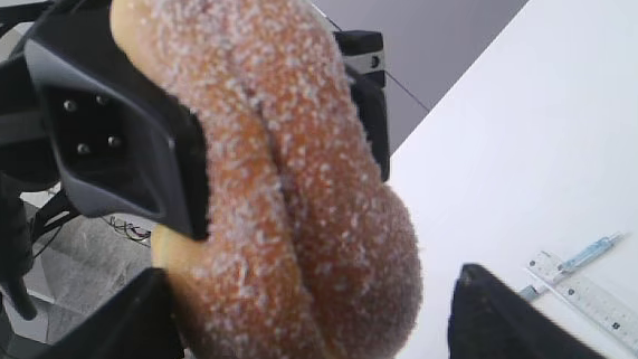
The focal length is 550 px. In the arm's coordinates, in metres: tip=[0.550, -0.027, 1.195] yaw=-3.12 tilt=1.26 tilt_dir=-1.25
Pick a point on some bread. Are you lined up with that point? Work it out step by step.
Bread: pixel (297, 299)
Going straight down, the gripper lands at: (308, 281)
Gap right in the image: about 0.009 m (measured parallel to the ground, though from here the point appears left of the landing spot)
Gap up in the image: about -0.012 m
Image right, in the arm's axes = (cos(yaw), sin(yaw)) = (cos(-3.12), sin(-3.12)) = (-1.000, -0.022)
Image up, in the arm's axes = (-sin(yaw), cos(yaw)) = (0.022, -1.000)
Move = gap right * image right + gap up * image up = 0.009 * (-1.000, -0.022) + (-0.012) * (0.022, -1.000) = (-0.009, 0.012) m
Goal = tip + move = (0.550, -0.027) + (-0.009, 0.012) = (0.541, -0.015) m
Distance to move = sqrt((-0.009)^2 + 0.012^2) = 0.015 m
Lined up (within 0.02 m)? 0.015 < 0.02, so yes
